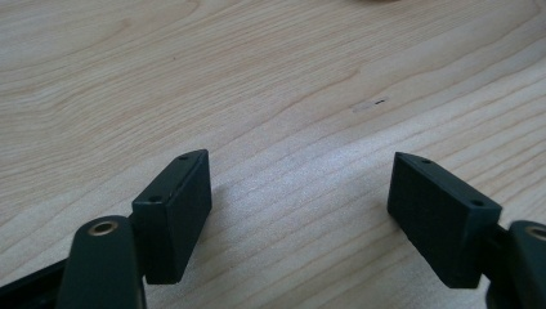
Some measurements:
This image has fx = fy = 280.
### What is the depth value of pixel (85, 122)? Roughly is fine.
125 millimeters, roughly.

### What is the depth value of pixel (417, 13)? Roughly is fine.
164 millimeters, roughly.

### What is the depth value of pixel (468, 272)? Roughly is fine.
63 millimeters, roughly.

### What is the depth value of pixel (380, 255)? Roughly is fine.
98 millimeters, roughly.

